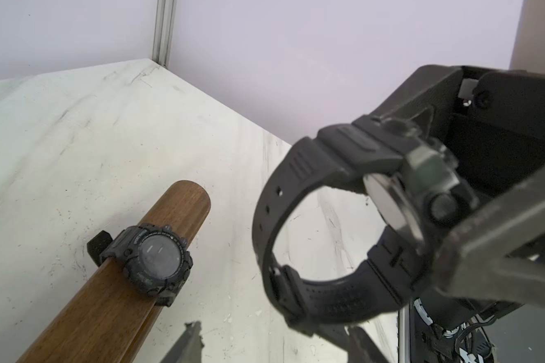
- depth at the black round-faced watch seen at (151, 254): 8.7 inches
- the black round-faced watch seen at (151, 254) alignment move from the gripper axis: 3.9 inches to the left, 2.3 inches down
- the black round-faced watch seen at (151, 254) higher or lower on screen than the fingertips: higher
